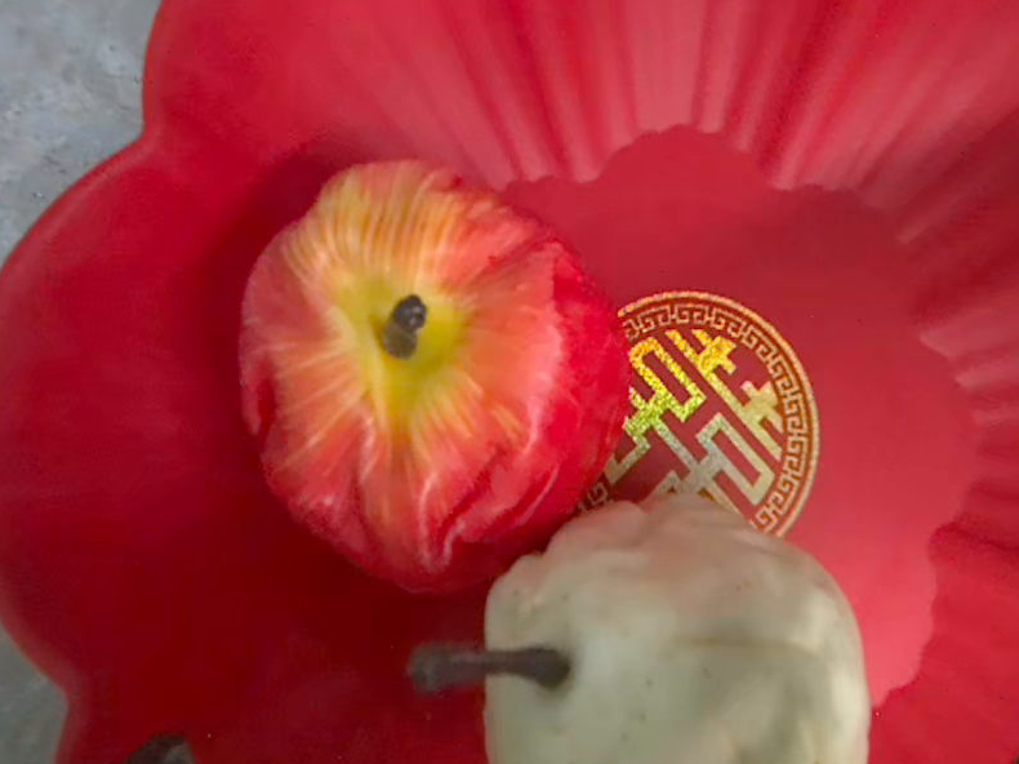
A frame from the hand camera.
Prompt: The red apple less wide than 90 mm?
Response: Yes

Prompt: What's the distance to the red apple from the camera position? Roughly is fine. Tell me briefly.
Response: The camera depth at the red apple is 131 mm.

